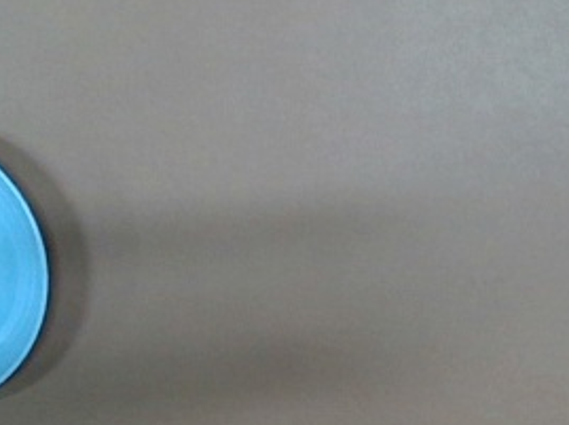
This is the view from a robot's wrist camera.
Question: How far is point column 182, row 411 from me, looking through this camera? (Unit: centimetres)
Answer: The camera is 58.3 centimetres from point column 182, row 411.

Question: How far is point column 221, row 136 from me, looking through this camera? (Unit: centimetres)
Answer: The camera is 55.8 centimetres from point column 221, row 136.

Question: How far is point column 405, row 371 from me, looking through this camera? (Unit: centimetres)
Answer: The camera is 55.7 centimetres from point column 405, row 371.

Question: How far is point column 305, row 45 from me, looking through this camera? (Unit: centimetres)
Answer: The camera is 54.3 centimetres from point column 305, row 45.

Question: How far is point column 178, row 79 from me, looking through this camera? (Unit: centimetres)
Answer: The camera is 55.8 centimetres from point column 178, row 79.

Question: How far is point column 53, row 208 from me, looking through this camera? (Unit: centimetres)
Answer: The camera is 58.1 centimetres from point column 53, row 208.

